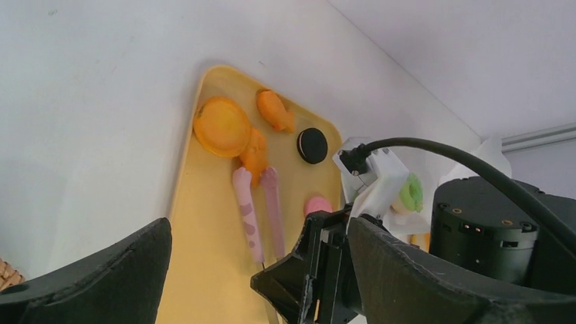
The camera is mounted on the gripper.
Facing the camera, which way do I nudge the black round so it gets nearer the green donut, my right or left?
Answer: left
Which way should the camera pan to bring the green donut to the centre of the view, right or left?
Answer: right
Reading the image line by line, starting at the top like a page of text, which of the black round or the green donut comes later?
Answer: the green donut
